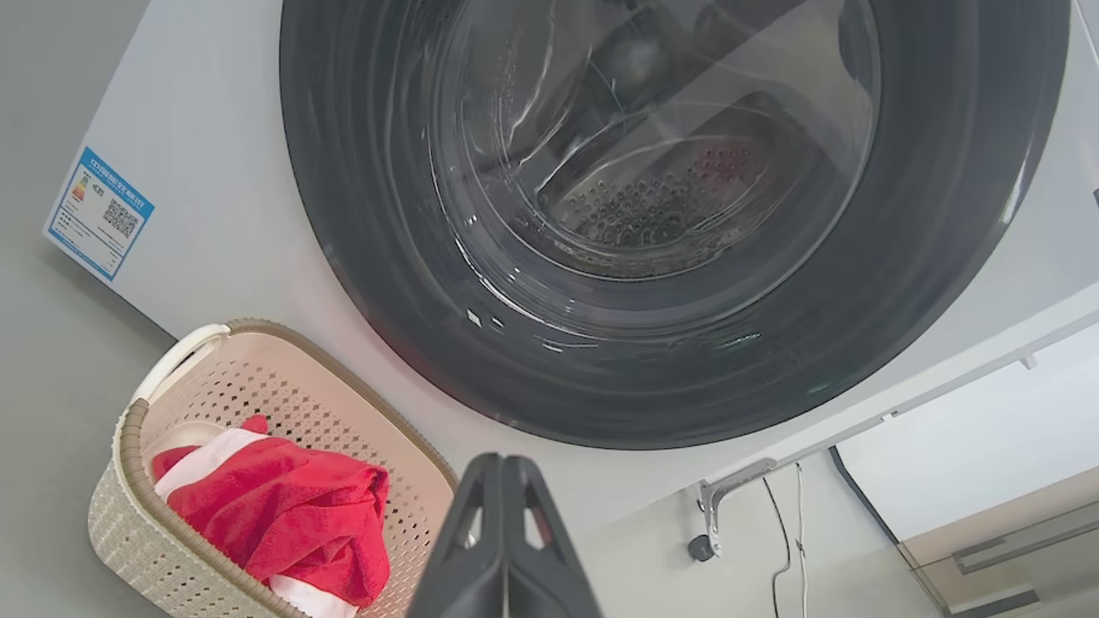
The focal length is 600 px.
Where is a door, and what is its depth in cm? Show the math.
Position in the image: (951, 248)
Edge pixels: (301, 198), (1022, 198)
Size in pixels = 1022 − 301 = 721 px
Real size ≈ 44.1 cm
Distance from the camera = focal length × real size ÷ size in pixels = 600 × 44.1 ÷ 721 = 36.7 cm
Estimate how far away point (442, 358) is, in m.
0.456
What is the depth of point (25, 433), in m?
0.425
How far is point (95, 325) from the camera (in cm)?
51.0
